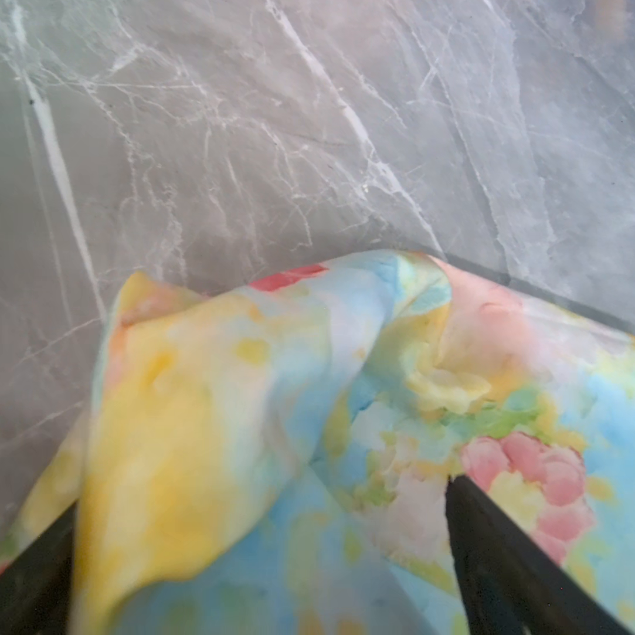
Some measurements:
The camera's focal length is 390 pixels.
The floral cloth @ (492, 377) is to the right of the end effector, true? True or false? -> True.
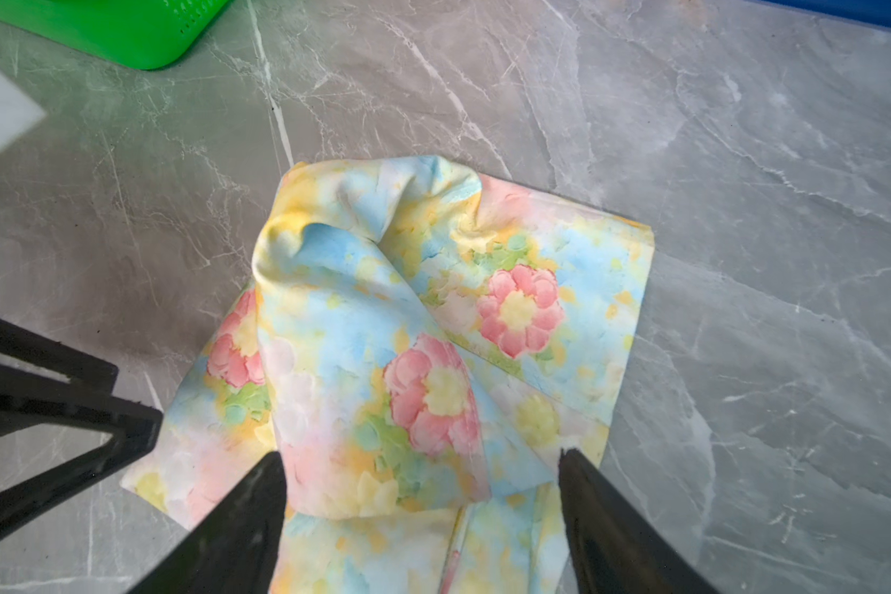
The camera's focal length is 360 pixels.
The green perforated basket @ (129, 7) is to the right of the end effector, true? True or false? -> False.
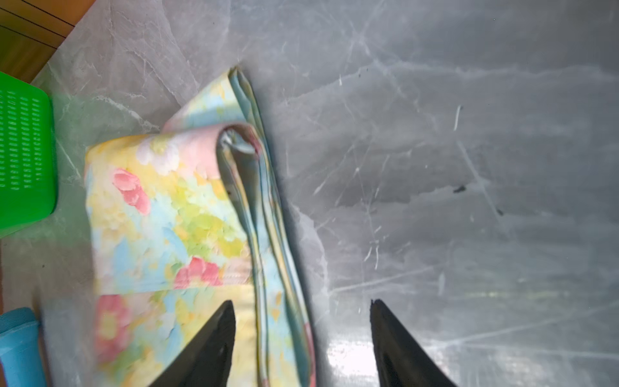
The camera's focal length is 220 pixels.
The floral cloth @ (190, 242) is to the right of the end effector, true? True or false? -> False.
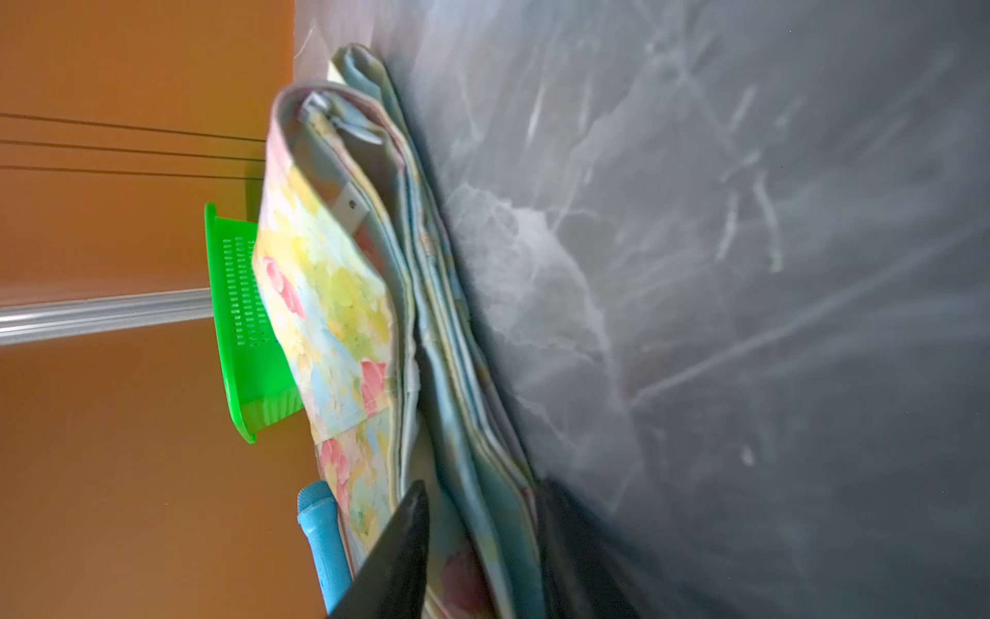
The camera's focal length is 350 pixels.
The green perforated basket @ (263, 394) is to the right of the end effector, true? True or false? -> False.
